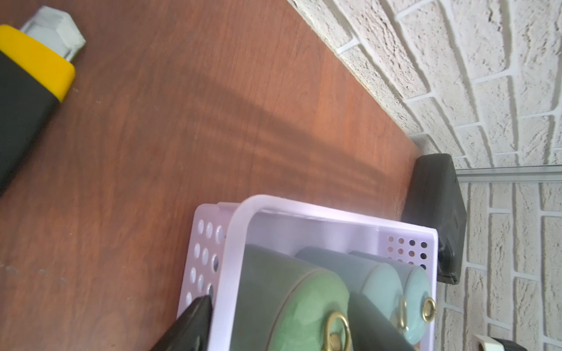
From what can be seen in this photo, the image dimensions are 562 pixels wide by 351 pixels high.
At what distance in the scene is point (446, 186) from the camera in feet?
1.41

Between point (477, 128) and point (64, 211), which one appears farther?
point (477, 128)

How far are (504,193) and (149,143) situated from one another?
83.0 cm

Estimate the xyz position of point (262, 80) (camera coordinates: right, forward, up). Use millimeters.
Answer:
(-19, 217, 88)

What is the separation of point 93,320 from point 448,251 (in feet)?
1.85

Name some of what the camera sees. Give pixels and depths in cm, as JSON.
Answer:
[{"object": "dark green canister", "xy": [299, 302], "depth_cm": 11.7}]

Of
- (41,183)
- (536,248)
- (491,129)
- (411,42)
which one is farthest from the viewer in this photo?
(536,248)

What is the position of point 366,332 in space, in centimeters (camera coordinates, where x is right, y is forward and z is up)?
(3.1, 7.8, -5.3)

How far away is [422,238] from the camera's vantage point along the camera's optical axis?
0.978 feet

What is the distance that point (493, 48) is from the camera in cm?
27.7

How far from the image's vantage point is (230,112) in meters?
0.19

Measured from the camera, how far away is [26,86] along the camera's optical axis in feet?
0.35

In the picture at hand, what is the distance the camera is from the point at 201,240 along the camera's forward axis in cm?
14.3

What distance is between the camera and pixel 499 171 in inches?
23.05

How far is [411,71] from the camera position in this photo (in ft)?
1.09

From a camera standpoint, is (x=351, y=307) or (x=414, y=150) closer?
(x=351, y=307)

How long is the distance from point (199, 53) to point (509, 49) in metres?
0.38

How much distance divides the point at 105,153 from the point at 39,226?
0.05 metres
